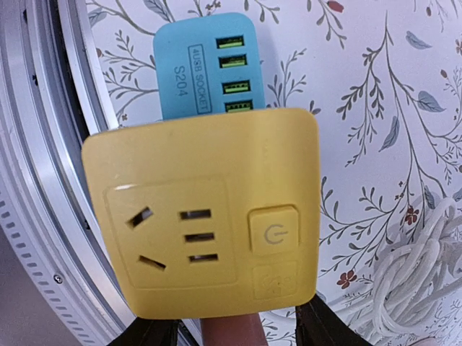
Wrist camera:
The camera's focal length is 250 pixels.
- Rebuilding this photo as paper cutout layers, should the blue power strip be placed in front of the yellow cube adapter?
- no
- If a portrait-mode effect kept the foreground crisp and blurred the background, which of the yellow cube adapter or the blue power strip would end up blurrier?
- the blue power strip
